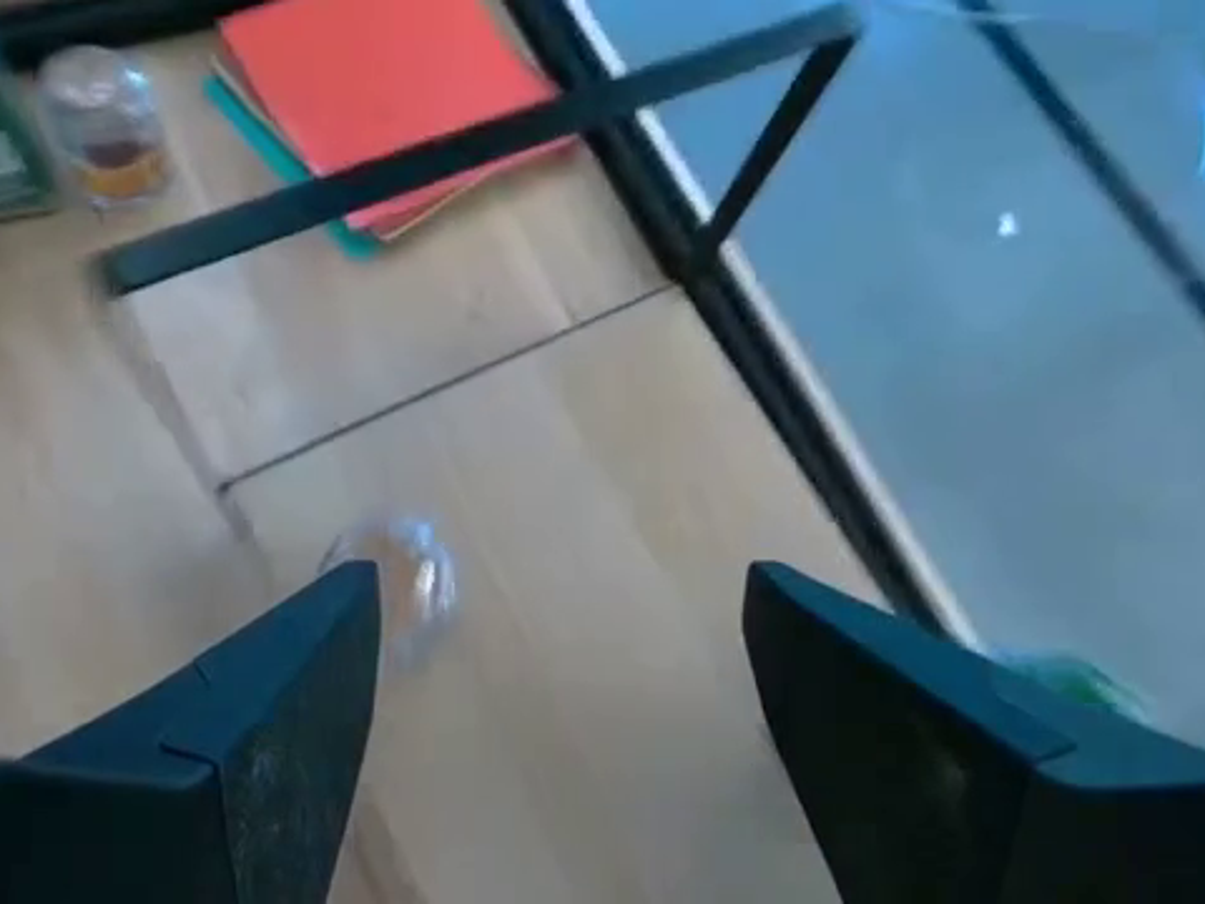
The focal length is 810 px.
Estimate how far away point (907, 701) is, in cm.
7.1
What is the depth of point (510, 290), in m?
0.38
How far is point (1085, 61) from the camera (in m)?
1.65
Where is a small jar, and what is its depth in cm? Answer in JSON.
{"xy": [104, 121], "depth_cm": 32.8}
